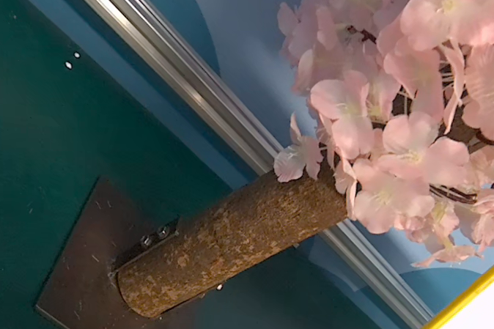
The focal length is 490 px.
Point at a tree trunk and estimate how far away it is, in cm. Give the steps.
Pixel: (269, 215)
Opposite edges: (212, 206), (245, 269)
Size in the image = sqrt((245 - 212)^2 + (269 - 206)^2) = 71 px
Actual size ≈ 4.8 cm
Depth = focal length * actual size / size in the image = 490 * 4.8 / 71 = 33.1 cm
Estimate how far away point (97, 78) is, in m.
0.478
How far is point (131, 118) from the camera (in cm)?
49.5
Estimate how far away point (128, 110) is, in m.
0.498
